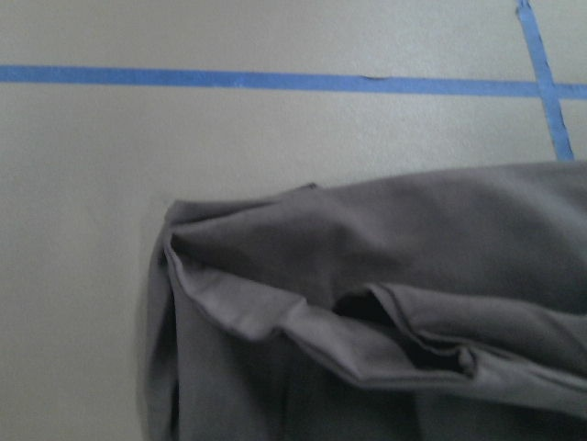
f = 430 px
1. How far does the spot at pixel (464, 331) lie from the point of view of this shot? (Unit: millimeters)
Roughly 171 millimeters.
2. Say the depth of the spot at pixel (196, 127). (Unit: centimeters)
Depth: 21.2 centimeters.
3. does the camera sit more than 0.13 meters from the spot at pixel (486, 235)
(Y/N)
Y
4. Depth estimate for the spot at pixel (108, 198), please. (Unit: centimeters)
Looks like 19.7 centimeters.
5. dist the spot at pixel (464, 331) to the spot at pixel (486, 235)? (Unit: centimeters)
Best guess: 4.8 centimeters.
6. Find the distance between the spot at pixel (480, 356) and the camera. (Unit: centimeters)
About 16.5 centimeters from the camera.
